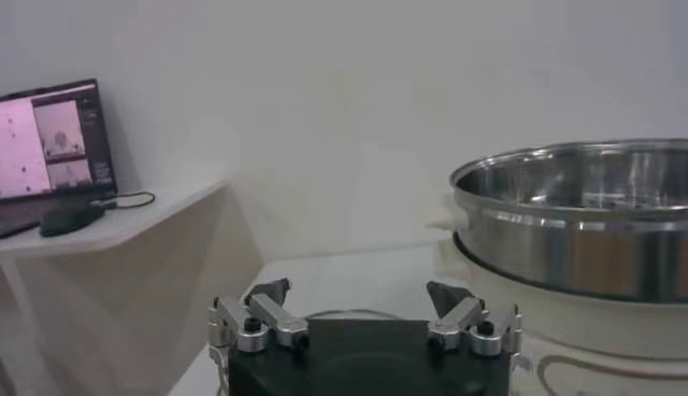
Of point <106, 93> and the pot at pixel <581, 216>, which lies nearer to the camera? The pot at pixel <581, 216>.
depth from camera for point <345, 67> About 0.707 meters.
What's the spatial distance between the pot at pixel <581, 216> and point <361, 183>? About 0.526 meters.
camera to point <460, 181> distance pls About 0.454 meters.
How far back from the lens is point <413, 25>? About 0.666 meters.
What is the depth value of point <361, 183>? About 0.765 meters.
